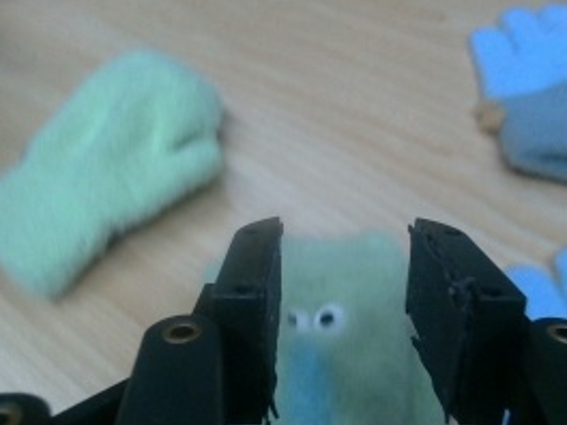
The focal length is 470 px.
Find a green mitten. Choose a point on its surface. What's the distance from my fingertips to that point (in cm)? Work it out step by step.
Where the fingertips would meet: pixel (336, 265), depth ≈ 11.2 cm
Green mitten: pixel (121, 153), depth ≈ 18.6 cm
Forward = object depth - fingertip depth = 18.6 - 11.2 = 7.4 cm
Right of the fingertips ≈ -8.0 cm
Down from the fingertips ≈ -4.0 cm
Distance = sqrt(forward^2 + right^2 + down^2) = sqrt(7.4^2 + (-8.0)^2 + (-4.0)^2) = 11.6 cm
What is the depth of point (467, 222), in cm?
19.2
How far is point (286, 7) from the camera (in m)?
0.273
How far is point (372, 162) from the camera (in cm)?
20.9
